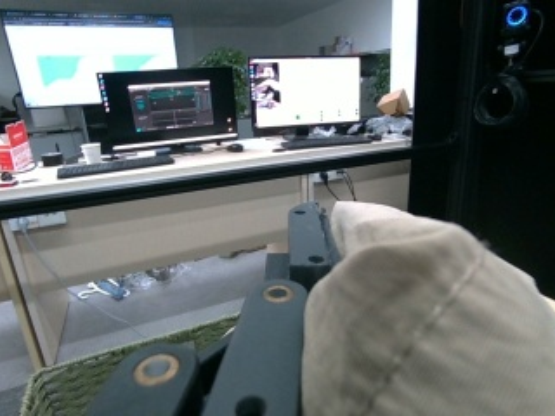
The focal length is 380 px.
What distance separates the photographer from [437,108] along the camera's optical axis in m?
1.337

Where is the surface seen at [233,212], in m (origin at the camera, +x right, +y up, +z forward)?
(-0.183, -0.018, 1.602)

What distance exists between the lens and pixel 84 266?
1465 mm

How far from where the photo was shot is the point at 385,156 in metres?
1.303

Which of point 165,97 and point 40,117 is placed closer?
point 165,97

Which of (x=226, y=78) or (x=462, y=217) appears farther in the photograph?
(x=226, y=78)

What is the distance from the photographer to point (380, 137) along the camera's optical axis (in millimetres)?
1792

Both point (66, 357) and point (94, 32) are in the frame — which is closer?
point (66, 357)

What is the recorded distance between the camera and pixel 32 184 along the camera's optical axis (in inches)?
52.86

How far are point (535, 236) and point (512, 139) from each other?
1.132 ft

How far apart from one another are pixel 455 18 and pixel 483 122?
365 millimetres

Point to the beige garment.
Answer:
(441,319)

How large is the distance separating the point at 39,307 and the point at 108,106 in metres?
0.871

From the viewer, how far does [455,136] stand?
1.356 metres

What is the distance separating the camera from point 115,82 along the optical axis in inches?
65.77

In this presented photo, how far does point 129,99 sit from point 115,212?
0.571 metres

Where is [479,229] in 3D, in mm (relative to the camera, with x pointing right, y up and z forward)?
(796, -85, 1436)

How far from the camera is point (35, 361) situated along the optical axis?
4.732ft
